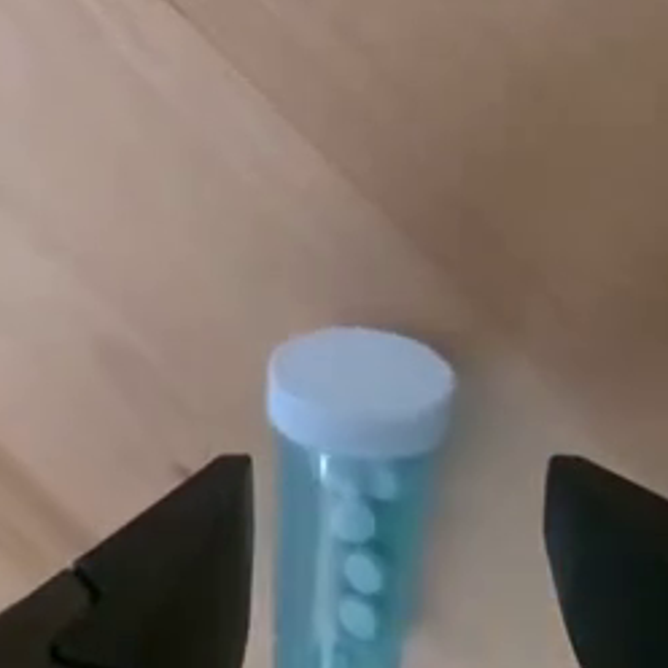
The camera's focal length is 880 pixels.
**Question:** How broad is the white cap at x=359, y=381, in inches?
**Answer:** 1.0

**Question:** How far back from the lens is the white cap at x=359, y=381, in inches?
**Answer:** 4.9

